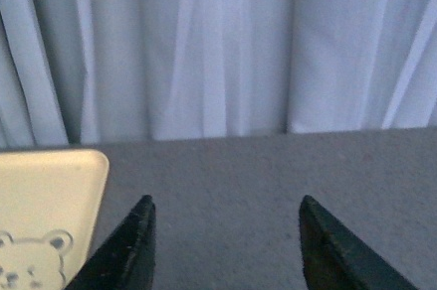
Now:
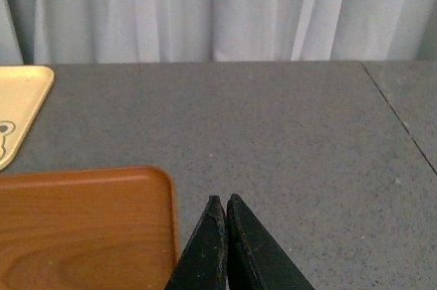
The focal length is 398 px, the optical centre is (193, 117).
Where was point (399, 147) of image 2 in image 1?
out of view
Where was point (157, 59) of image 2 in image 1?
[224, 132]
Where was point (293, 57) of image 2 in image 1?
[384, 125]
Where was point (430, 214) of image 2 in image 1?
out of view
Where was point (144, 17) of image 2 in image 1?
[212, 89]
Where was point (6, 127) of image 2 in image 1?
[61, 241]
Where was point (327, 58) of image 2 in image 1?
[425, 124]
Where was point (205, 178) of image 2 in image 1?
out of view
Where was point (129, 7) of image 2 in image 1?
[196, 80]
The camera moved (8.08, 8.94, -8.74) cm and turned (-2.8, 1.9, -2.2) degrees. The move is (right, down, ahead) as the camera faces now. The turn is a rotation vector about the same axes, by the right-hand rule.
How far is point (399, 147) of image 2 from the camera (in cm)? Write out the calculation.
Same point in image 1: out of view, so can't triangulate
Estimated depth ~ 46.2 cm
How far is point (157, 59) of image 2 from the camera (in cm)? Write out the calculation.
Same point in image 1: (224, 132)
Lens distortion: small
Corrected for the turn = (224, 132) rotated by (2.8, -1.9, 2.2) degrees = (211, 113)
Shift in x = 211 - 157 = 54 px
Pixels from centre = 211 - 193 = 18 px
Depth = (focal length * move right - pixels from centre * move ahead) / shift = (398 * 8.08 - 18 * (-8.74)) / 54 = (3215.84 - (-157.32)) / 54 = 3373.16 / 54 = 62.5 cm
